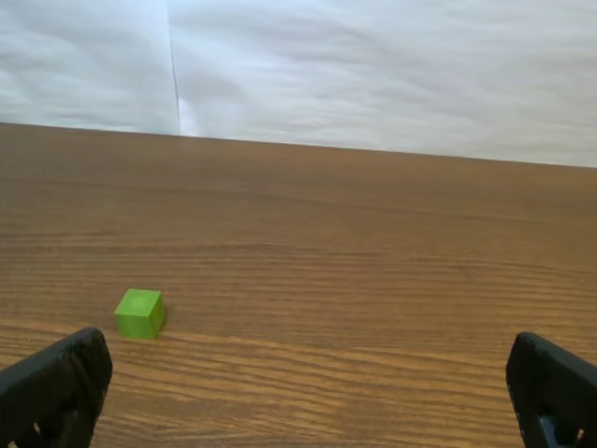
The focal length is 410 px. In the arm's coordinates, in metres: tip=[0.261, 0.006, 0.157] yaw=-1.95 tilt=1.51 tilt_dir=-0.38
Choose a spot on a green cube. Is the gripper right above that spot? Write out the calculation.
Green cube: at (141, 312)
Where the gripper would land: below the image
Error right in the image ~ -0.119 m
Error up in the image ~ 0.153 m
Image right, in the arm's axes = (cos(yaw), sin(yaw)) = (cos(-1.95), sin(-1.95)) = (-0.370, -0.929)
Image up, in the arm's axes = (-sin(yaw), cos(yaw)) = (0.929, -0.370)
Move = error right * image right + error up * image up = -0.119 * (-0.370, -0.929) + 0.153 * (0.929, -0.370) = (0.186, 0.054) m
Goal = tip + move = (0.261, 0.006) + (0.186, 0.054) = (0.447, 0.060) m
Length of the move = sqrt(0.186**2 + 0.054**2) = 0.194 m
Lined up (within 0.02 m)? 0.194 >= 0.02, so no
